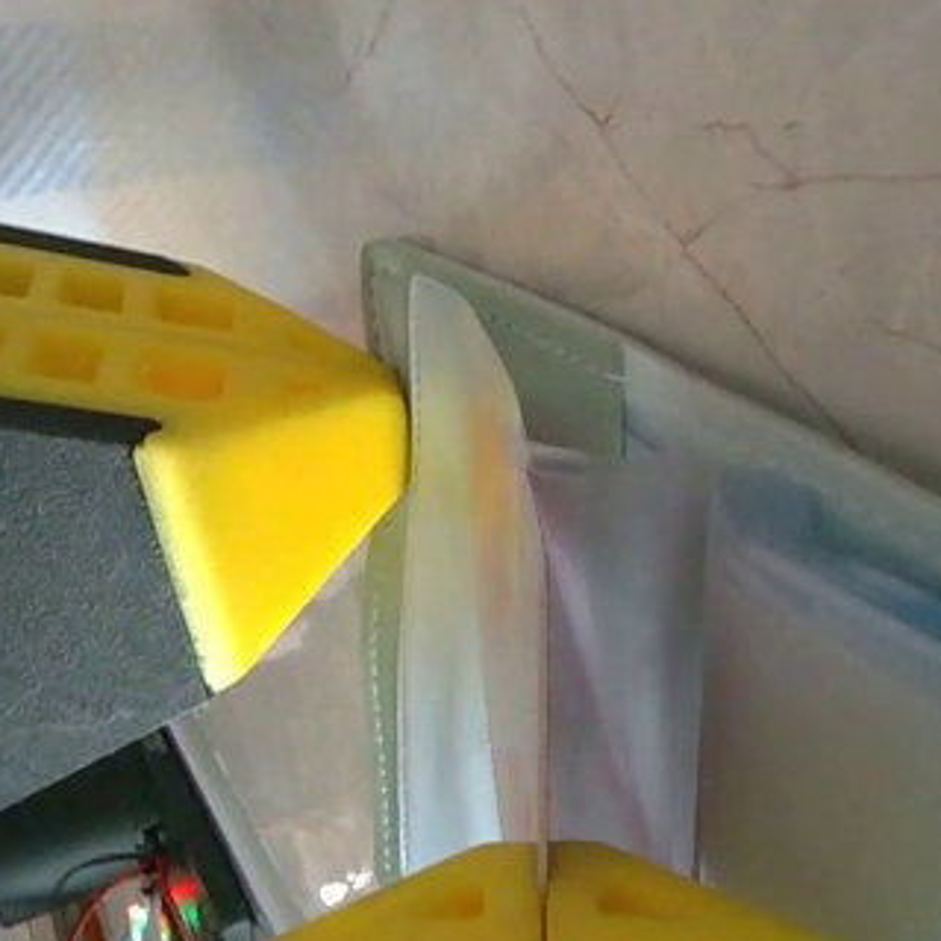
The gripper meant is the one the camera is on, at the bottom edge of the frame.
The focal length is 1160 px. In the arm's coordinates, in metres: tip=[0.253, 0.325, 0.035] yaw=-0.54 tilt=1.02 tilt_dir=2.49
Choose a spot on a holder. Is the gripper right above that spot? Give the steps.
Holder: at (545, 383)
Where the gripper would land: (699, 833)
Error right in the image ~ -0.033 m
Error up in the image ~ 0.032 m
Image right, in the arm's axes = (cos(yaw), sin(yaw)) = (cos(-0.54), sin(-0.54)) = (0.858, -0.514)
Image up, in the arm's axes = (-sin(yaw), cos(yaw)) = (0.514, 0.858)
Move = error right * image right + error up * image up = -0.033 * (0.858, -0.514) + 0.032 * (0.514, 0.858) = (-0.012, 0.044) m
Goal = tip + move = (0.253, 0.325) + (-0.012, 0.044) = (0.241, 0.369) m
Length of the move = sqrt((-0.012)**2 + 0.044**2) = 0.046 m
Lined up (within 0.02 m)? 0.046 >= 0.02, so no
